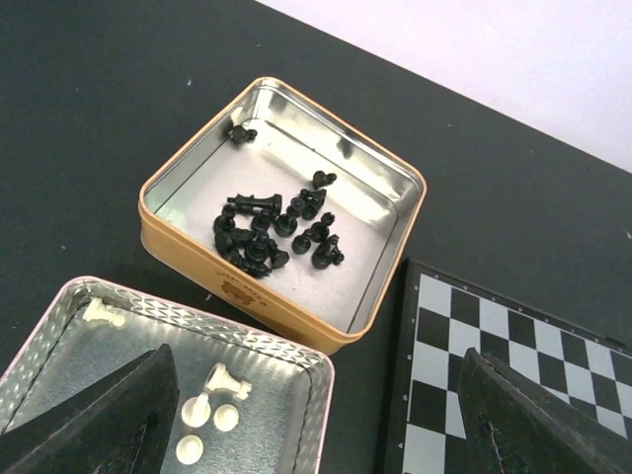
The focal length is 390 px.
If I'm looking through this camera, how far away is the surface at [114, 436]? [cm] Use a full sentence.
The surface at [114, 436] sits 6.9 centimeters from the camera.

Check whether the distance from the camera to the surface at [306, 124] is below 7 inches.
No

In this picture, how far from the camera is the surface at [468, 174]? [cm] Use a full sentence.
Seen from the camera, the surface at [468, 174] lies at a depth of 47.6 centimeters.

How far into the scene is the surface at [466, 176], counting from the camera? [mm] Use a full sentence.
Looking through the camera, the surface at [466, 176] is about 473 millimeters away.

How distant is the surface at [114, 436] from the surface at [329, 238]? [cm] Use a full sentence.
The 3D distance between the surface at [329, 238] and the surface at [114, 436] comes to 27.1 centimeters.

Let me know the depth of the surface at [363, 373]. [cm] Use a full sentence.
The depth of the surface at [363, 373] is 30.6 centimeters.

